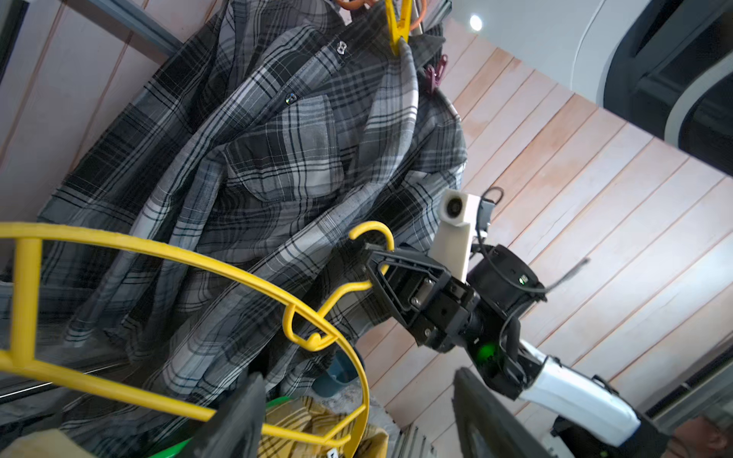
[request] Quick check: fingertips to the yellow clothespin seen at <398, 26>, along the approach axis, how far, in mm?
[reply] 259 mm
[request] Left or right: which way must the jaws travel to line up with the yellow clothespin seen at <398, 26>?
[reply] right
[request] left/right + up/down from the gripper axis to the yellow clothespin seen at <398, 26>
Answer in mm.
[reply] right: 39 mm; up: 147 mm
